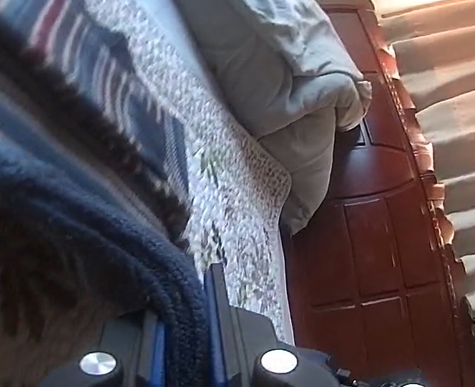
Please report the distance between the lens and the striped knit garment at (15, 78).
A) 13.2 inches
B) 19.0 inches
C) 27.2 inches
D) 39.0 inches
A
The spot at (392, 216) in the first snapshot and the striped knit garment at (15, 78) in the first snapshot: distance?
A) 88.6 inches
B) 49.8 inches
B
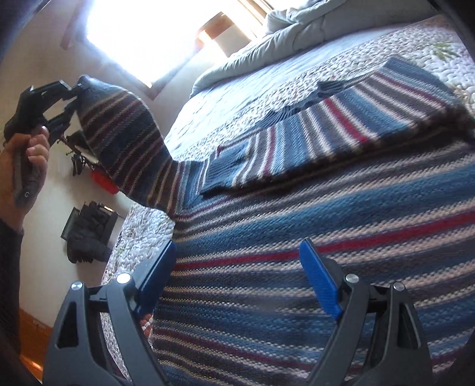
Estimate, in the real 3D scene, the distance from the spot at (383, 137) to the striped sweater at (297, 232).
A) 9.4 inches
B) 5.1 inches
B
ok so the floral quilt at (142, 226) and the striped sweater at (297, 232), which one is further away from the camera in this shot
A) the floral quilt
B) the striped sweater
A
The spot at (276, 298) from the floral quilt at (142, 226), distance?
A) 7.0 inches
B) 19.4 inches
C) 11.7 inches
B
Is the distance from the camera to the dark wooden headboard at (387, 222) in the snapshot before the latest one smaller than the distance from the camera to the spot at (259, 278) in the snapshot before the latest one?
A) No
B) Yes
A
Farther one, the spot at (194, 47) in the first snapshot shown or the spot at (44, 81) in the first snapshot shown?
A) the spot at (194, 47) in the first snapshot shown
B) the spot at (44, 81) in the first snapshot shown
A
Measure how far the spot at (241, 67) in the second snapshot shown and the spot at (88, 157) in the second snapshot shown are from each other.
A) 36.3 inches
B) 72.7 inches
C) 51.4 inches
B
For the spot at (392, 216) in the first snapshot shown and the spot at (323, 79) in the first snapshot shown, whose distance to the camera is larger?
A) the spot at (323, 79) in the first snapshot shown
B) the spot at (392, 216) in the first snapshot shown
B
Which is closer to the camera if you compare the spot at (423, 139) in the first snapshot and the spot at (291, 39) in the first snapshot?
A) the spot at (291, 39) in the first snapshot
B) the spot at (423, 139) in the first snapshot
A
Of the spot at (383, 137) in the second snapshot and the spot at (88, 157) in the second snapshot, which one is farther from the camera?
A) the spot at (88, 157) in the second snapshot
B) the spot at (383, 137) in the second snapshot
A
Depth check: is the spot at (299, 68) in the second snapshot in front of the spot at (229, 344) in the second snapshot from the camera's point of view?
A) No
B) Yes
A
